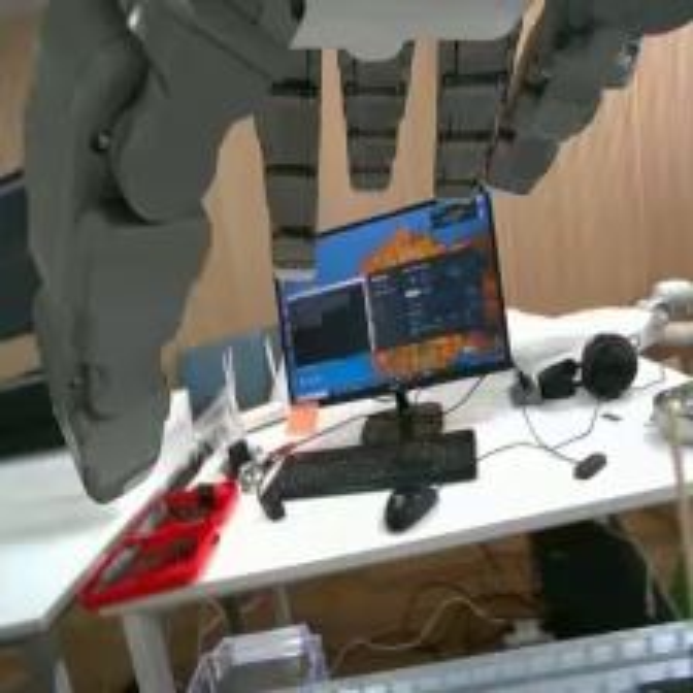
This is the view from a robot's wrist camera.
the monitor at 413,298 actual length	540 mm
measured depth of the keyboard at 450,459	834 mm
the monitor at 413,298 observed depth	1016 mm
